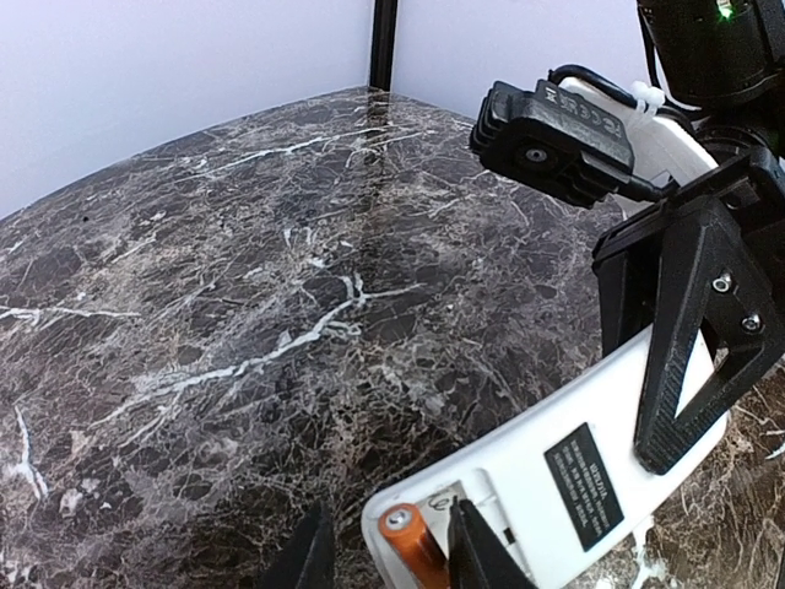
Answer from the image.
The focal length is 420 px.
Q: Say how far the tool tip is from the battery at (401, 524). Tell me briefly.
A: The straight-line distance between the gripper tips and the battery at (401, 524) is 6 mm.
